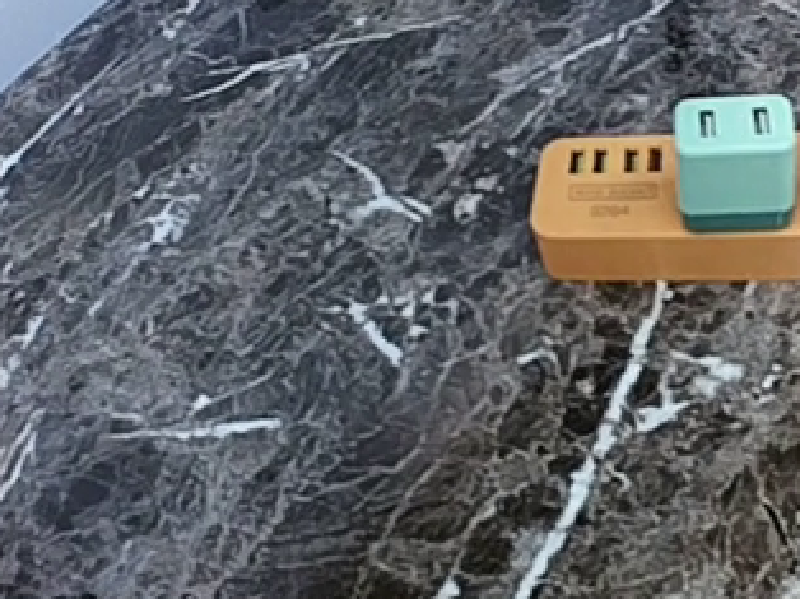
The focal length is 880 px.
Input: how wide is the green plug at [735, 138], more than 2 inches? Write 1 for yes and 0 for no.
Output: 0
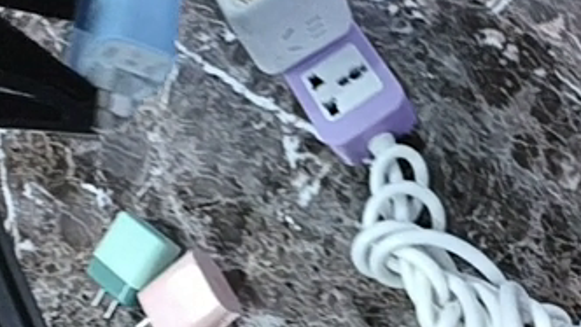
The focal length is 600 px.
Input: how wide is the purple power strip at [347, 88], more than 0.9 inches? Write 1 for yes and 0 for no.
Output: 1
